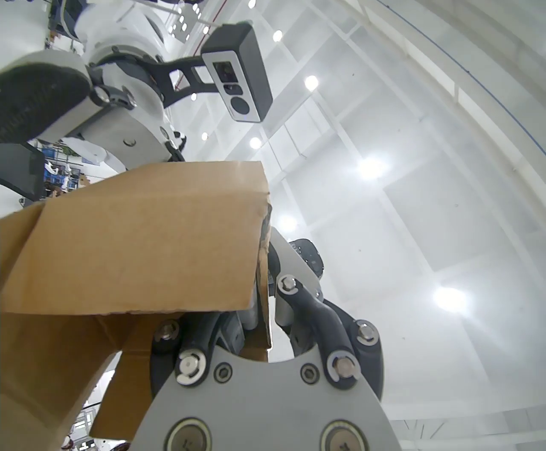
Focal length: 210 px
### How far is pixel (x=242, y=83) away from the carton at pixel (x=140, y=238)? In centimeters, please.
Approx. 14.5 centimeters

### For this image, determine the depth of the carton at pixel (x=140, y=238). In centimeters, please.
Approx. 6.9 centimeters

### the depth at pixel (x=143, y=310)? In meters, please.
Approx. 0.061 meters

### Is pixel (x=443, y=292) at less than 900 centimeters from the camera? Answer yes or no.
Yes

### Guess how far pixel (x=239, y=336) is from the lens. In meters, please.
Approx. 0.090 meters

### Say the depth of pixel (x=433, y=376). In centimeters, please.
Approx. 403.1 centimeters

